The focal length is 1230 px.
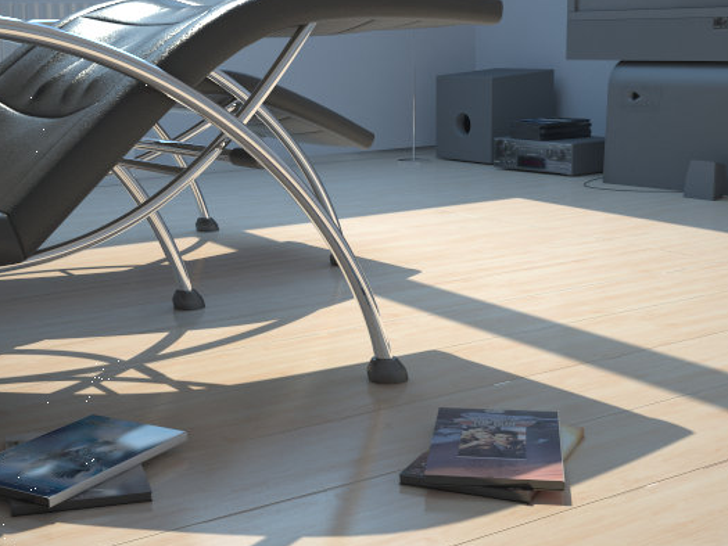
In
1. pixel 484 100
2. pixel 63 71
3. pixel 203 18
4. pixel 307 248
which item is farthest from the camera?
pixel 484 100

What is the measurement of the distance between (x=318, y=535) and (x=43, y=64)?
1.20 meters

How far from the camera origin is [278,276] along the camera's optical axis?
127 inches

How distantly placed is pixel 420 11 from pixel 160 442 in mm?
941

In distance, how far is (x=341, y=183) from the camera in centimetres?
517

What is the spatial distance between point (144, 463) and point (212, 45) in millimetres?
677

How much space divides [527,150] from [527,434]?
3695 mm

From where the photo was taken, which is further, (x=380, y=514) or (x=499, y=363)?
(x=499, y=363)

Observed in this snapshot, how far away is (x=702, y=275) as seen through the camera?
126 inches

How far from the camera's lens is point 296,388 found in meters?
2.21

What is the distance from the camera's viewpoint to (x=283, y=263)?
340cm

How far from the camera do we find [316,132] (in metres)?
3.48

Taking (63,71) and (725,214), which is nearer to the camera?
(63,71)

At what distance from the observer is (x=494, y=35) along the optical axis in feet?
20.7

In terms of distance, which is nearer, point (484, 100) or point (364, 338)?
point (364, 338)

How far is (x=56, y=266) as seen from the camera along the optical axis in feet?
11.1

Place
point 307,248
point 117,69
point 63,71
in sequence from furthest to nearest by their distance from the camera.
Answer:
1. point 307,248
2. point 63,71
3. point 117,69

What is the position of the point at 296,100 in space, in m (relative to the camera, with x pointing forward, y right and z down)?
(3.27, -0.18, -0.46)

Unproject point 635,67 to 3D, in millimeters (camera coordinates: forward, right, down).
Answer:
(4947, 1077, -819)

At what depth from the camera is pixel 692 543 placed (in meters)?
1.55

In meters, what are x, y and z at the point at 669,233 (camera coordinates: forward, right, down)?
(3.84, 0.94, -0.12)

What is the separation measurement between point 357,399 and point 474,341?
0.47 meters

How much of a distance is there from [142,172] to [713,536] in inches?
164
